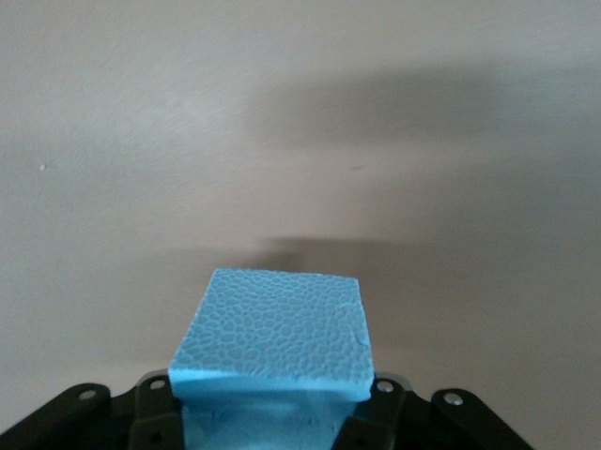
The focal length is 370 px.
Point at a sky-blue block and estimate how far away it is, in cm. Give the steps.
Position in the image: (283, 333)
Edge pixels: (184, 336), (367, 333)
Apparent size = √((367 − 184)² + (336 − 333)²) = 183 px
Physical size ≈ 5.8 cm
Distance from the camera = focal length × physical size / apparent size = 370 × 5.8 / 183 = 11.7 cm
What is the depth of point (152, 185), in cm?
18.7
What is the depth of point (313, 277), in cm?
14.5
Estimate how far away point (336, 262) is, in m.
0.195
